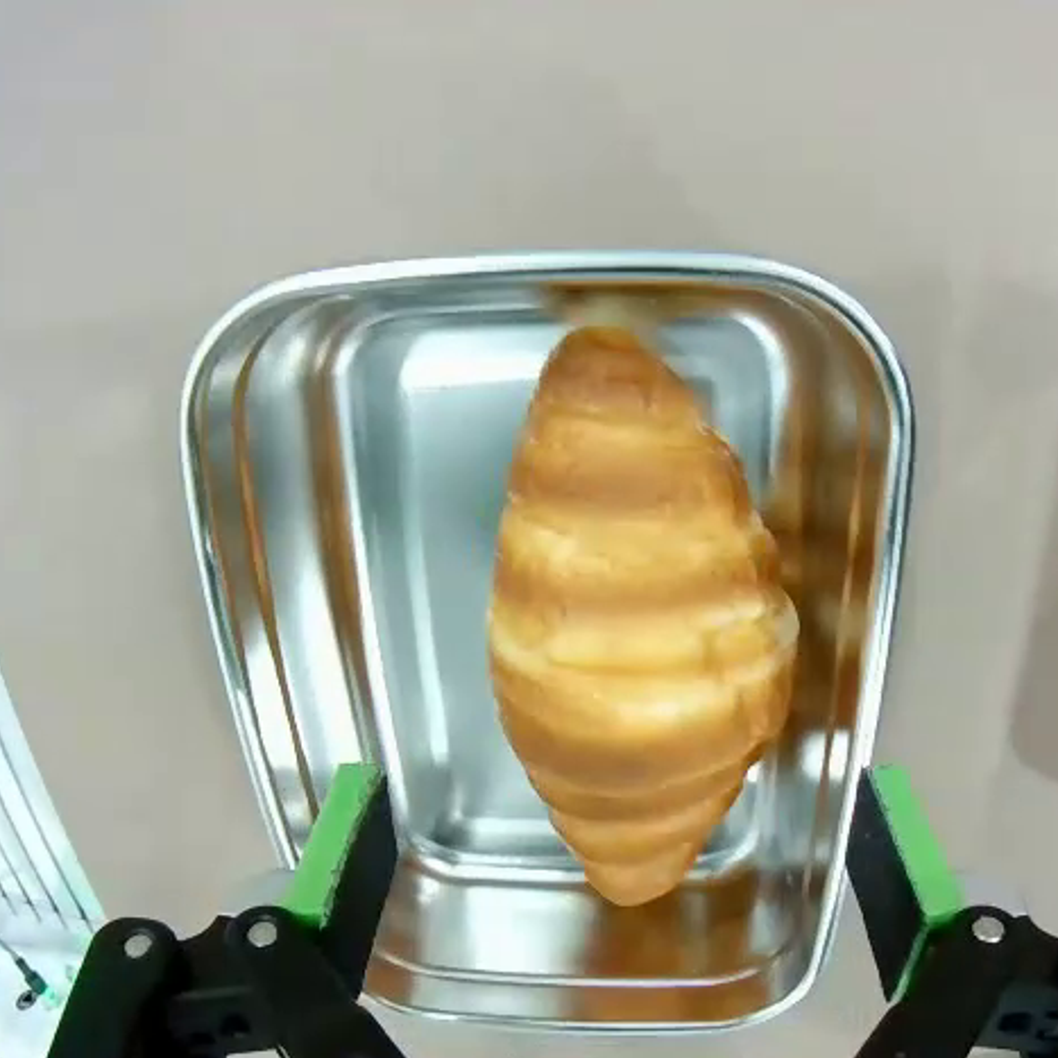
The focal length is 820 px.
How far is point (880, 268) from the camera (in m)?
0.171
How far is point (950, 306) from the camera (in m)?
0.173
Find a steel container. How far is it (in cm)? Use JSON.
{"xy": [268, 583], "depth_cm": 15.9}
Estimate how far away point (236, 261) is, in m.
0.175
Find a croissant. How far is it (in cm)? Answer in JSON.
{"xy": [635, 615], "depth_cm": 15.5}
